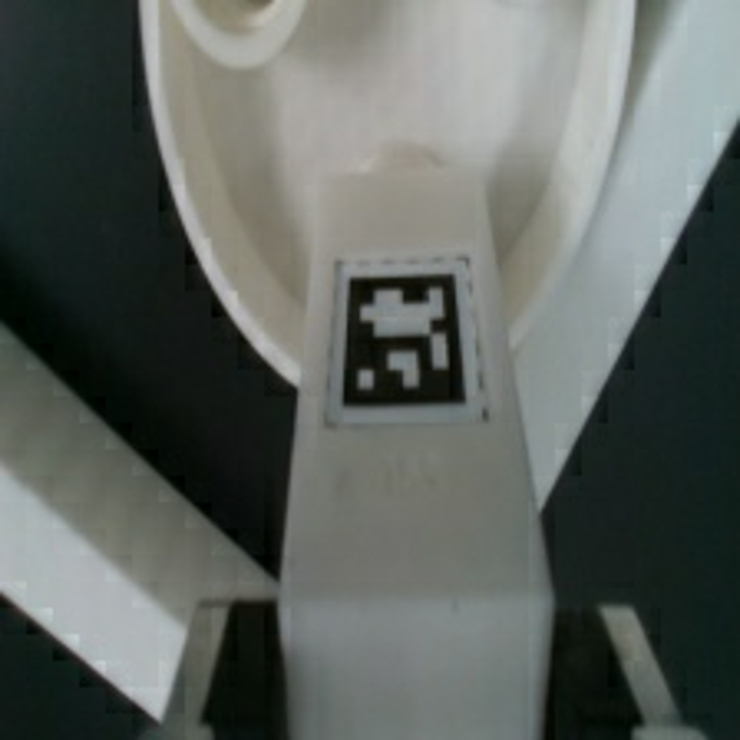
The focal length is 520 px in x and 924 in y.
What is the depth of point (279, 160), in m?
0.138
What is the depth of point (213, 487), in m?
0.166
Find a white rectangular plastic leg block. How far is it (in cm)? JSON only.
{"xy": [417, 599], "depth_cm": 6.6}
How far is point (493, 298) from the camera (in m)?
0.089
